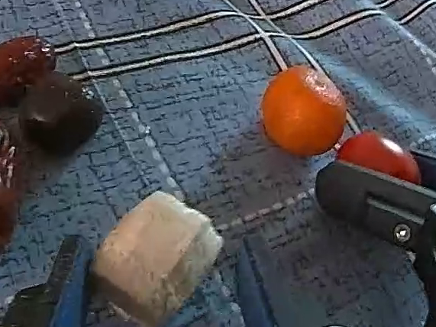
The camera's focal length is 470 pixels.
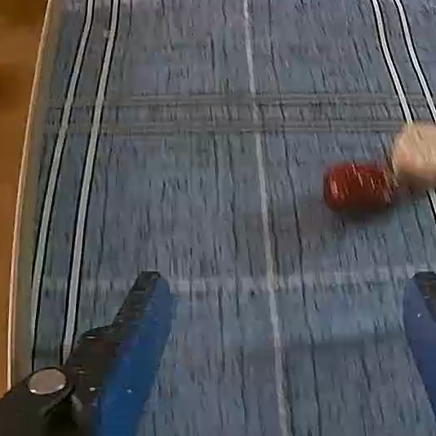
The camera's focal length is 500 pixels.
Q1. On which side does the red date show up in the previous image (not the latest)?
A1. Left.

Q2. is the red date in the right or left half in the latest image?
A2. Right.

